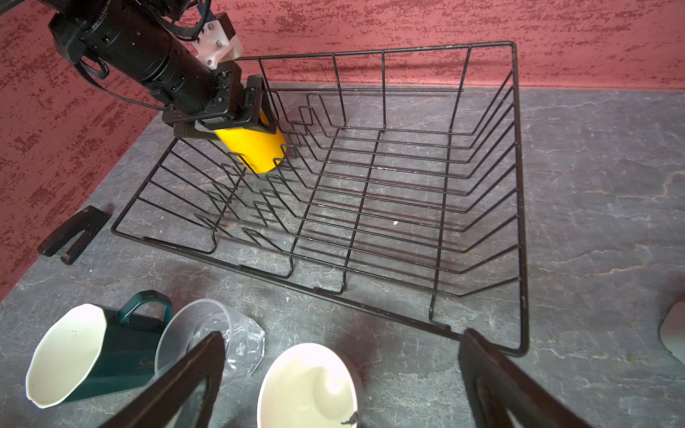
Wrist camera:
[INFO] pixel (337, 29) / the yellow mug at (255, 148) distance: 11.0 inches
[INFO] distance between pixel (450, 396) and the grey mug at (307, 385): 6.0 inches
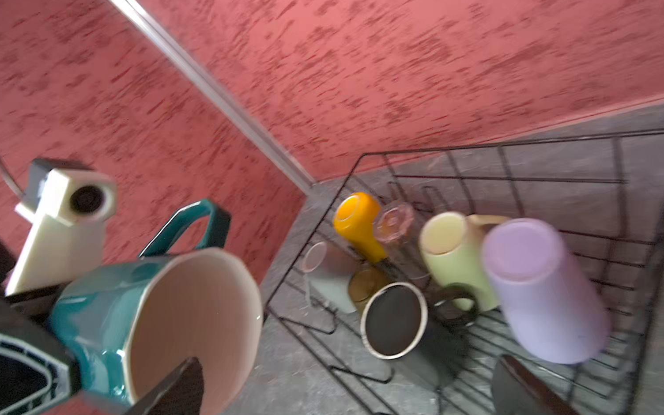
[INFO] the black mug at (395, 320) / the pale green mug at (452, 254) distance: 3.6 inches
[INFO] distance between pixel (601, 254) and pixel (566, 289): 6.5 inches
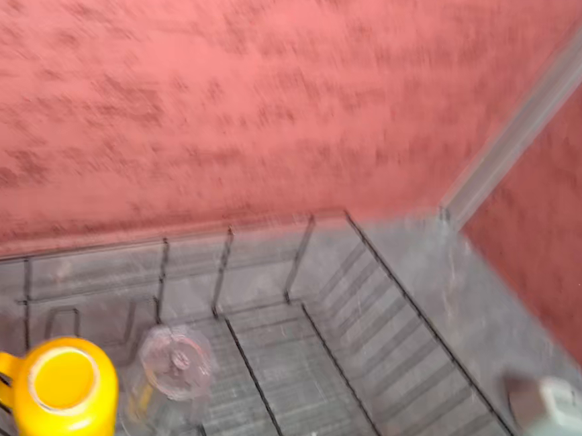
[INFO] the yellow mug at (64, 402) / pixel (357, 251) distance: 20.7 inches
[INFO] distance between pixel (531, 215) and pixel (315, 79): 19.2 inches
